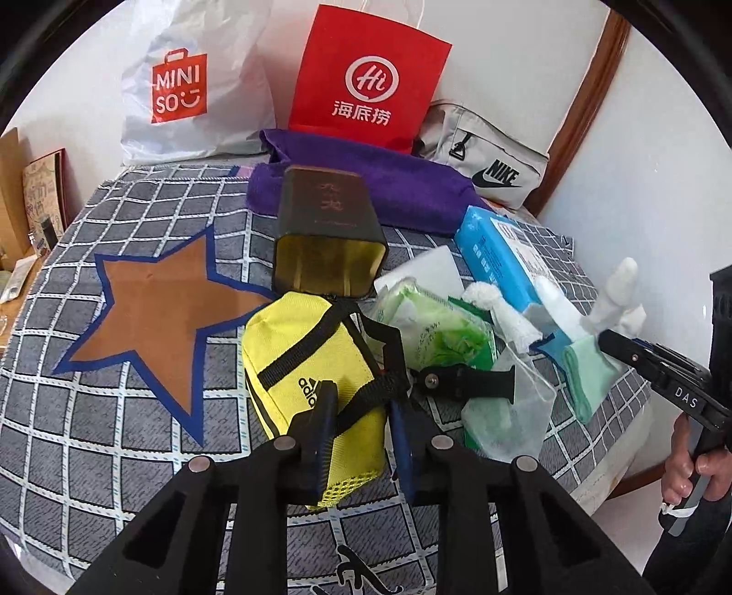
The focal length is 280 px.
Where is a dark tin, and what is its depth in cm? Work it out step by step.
Position in the image: (325, 229)
Edge pixels: (276, 228), (385, 237)
Span in pixels = sqrt((385 - 276)**2 + (237 - 228)**2) = 109 px
True span ~ 7.5 cm
Distance = focal length * true span / span in pixels = 280 * 7.5 / 109 = 19.3 cm
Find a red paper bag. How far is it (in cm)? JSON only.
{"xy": [366, 78], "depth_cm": 32.2}
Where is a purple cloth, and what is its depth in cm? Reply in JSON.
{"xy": [394, 183], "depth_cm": 40.0}
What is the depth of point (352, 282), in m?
0.218
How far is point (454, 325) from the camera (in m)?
0.170
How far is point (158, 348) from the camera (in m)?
0.154
